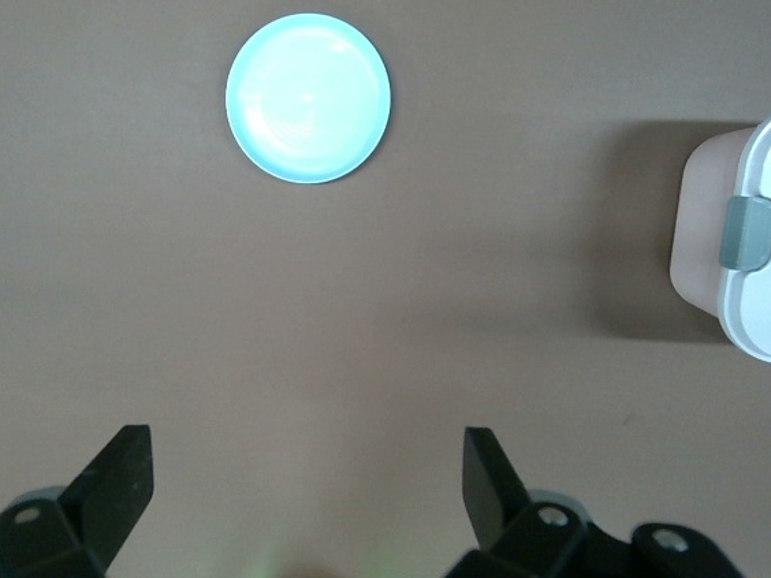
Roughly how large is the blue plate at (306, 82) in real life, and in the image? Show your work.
Real size ≈ 18.5 cm
Edges: (308, 14), (308, 182)
Apparent size = 182 - 14 = 168 px
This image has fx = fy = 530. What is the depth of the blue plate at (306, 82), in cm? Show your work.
Distance from the camera = focal length * real size / apparent size = 530 * 18.5 / 168 = 58.4 cm
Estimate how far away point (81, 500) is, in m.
0.115
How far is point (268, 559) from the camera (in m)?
0.708
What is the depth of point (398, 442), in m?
0.672
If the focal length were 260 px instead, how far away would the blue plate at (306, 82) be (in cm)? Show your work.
Distance from the camera = focal length * real size / apparent size = 260 * 18.5 / 168 = 28.6 cm
